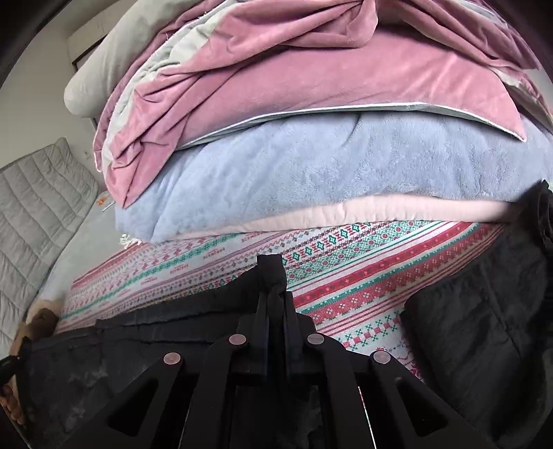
**Distance of pixel (408, 121) from the lens?
1. 7.4 inches
2. 11.2 inches**
1

**I want the one farther from the camera, the blanket near (345, 272) or pixel (101, 215).
1. the blanket near (345, 272)
2. pixel (101, 215)**
2

**depth from camera for pixel (446, 243)
1. 9.0 inches
2. 5.4 inches
3. 15.0 inches
4. 3.3 inches**
1

**Kindly provide the distance between pixel (117, 254) and the blanket near (345, 272).
1. 15.4 inches
2. 32.0 inches
3. 10.7 inches
4. 22.2 inches**
4

**Can you see whether pixel (368, 267) or pixel (117, 254) is farther from the camera?
1. pixel (117, 254)
2. pixel (368, 267)**
1

**pixel (293, 68) or pixel (382, 265) nearer to camera
1. pixel (382, 265)
2. pixel (293, 68)**
2

